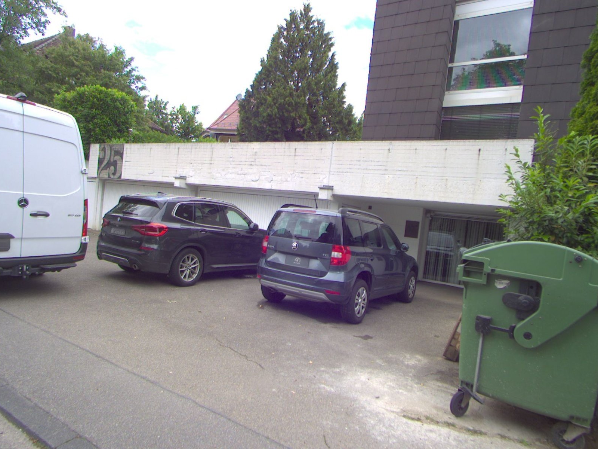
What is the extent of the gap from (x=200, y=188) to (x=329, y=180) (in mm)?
5223

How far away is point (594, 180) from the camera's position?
4282 mm

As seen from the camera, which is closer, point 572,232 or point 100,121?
point 572,232

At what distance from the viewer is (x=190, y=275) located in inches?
274

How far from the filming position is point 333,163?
956 centimetres

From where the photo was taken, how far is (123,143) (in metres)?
14.6

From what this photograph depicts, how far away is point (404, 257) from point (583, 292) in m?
4.70

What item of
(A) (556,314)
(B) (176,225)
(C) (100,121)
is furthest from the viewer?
(C) (100,121)

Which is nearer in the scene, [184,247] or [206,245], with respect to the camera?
[184,247]

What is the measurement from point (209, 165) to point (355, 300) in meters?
7.87

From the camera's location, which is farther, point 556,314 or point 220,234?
point 220,234

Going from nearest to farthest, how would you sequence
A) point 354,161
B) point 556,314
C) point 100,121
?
1. point 556,314
2. point 354,161
3. point 100,121

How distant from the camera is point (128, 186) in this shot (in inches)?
579

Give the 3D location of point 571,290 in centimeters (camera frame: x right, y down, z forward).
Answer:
(187, 44, 257)

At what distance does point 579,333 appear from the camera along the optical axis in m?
2.60

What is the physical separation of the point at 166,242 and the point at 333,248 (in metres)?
2.97

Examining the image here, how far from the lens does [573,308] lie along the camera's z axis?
2556 millimetres

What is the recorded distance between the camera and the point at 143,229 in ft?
20.6

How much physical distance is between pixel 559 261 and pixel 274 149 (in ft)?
28.2

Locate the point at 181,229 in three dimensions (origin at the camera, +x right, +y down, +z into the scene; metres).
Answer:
(-2.12, 0.08, 6.58)

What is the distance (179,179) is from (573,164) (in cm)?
1053

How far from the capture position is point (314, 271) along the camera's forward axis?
5.36 metres

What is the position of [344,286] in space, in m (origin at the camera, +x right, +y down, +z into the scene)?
(0.65, 0.84, 5.21)
